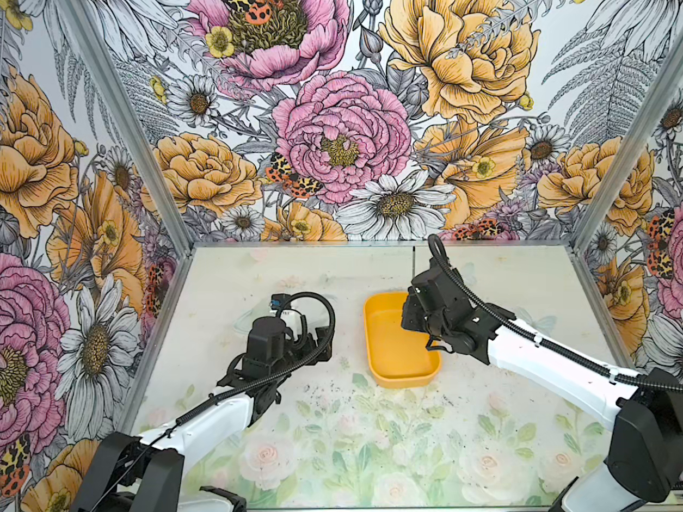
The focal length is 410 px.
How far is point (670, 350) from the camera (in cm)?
91.8
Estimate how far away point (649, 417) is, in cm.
43.6
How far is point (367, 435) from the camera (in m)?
0.881
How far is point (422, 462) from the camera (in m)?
0.844
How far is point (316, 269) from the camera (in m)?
1.189
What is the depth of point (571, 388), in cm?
50.9
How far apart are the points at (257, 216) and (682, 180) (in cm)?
104.2
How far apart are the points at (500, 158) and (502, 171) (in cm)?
3.9
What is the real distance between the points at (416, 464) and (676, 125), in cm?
90.8
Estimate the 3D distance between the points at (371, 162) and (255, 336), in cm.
59.2
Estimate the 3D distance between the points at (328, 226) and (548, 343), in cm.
81.8
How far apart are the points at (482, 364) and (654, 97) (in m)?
0.712
